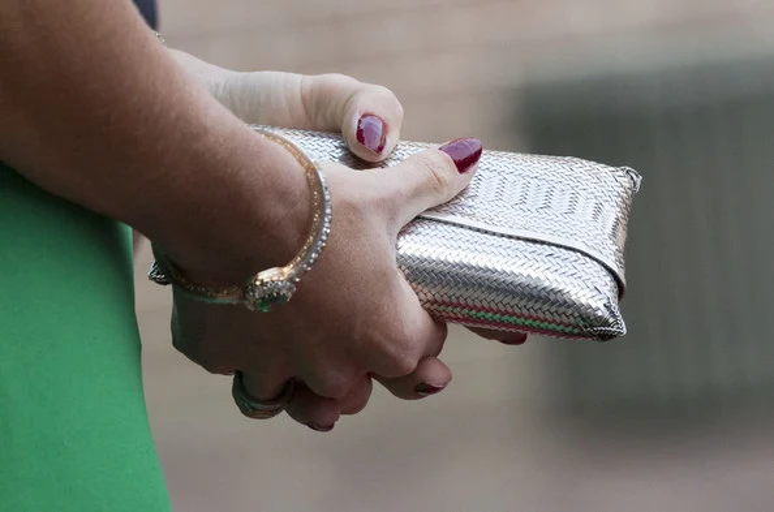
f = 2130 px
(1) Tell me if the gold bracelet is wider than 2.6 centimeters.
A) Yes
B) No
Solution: A)
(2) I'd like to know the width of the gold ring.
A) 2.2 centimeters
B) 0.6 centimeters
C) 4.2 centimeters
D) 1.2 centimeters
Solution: A)
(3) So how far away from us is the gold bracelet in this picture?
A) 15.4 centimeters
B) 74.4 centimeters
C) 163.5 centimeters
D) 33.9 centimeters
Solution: B)
